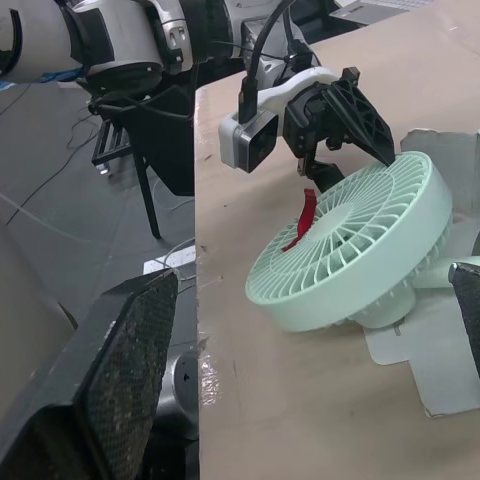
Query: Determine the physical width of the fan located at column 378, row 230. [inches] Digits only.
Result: 4.9
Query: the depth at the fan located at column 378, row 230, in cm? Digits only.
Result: 20.2
